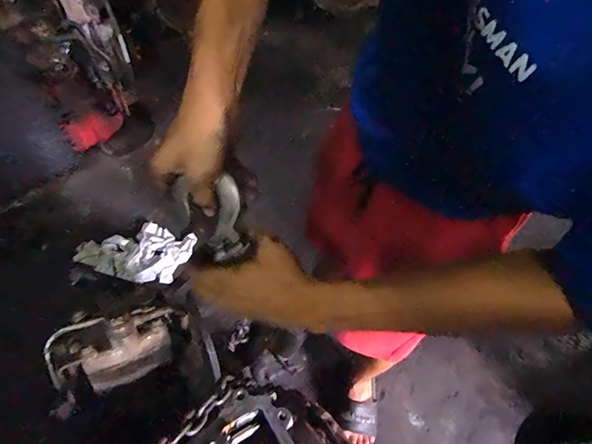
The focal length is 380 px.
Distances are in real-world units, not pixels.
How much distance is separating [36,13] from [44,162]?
534 millimetres

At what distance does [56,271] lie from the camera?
4.313 ft

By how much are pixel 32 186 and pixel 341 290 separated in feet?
5.106

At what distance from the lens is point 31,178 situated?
1.459 metres

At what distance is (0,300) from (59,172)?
0.554 metres

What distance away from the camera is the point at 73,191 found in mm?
1522

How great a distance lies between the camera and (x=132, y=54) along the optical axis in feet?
5.311

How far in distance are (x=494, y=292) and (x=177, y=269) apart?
122.3cm

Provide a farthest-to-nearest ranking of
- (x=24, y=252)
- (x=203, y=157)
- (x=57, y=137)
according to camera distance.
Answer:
(x=57, y=137) → (x=24, y=252) → (x=203, y=157)

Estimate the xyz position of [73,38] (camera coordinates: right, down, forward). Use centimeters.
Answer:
(-79.7, -65.6, 134.1)

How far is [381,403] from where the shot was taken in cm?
119.1

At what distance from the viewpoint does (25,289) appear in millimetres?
1265

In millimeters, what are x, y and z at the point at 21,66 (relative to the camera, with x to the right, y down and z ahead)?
(-926, -525, 1267)

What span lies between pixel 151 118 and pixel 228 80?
166.3 centimetres

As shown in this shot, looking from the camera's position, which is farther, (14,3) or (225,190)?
(14,3)

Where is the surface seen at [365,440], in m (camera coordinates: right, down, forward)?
(0.196, 0.616, 1.059)

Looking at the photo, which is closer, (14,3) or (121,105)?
(14,3)

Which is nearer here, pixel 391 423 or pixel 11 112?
pixel 391 423

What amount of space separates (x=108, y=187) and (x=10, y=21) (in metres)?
0.632

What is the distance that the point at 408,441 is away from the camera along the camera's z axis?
3.737ft

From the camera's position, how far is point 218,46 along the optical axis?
326mm

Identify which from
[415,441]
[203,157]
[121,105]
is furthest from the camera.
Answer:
[121,105]

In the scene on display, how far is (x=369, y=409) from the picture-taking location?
1100 mm
